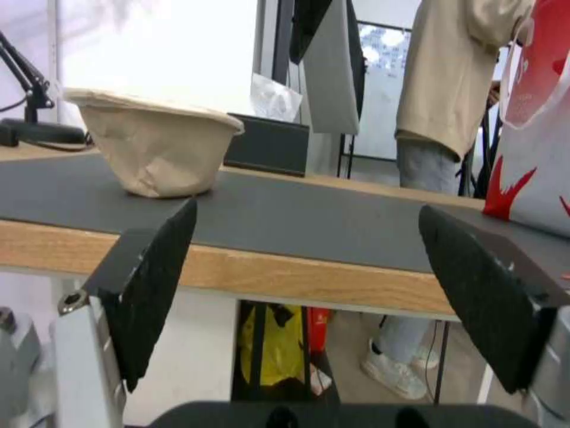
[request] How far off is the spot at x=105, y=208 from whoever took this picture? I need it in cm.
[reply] 25.1 cm
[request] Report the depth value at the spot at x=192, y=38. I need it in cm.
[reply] 80.6 cm
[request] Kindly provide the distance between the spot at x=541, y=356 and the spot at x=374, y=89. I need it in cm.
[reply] 293.2 cm
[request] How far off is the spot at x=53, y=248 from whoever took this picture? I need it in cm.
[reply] 20.1 cm
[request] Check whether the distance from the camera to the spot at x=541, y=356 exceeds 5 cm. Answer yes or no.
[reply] Yes
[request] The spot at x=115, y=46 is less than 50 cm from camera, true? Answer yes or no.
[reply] No
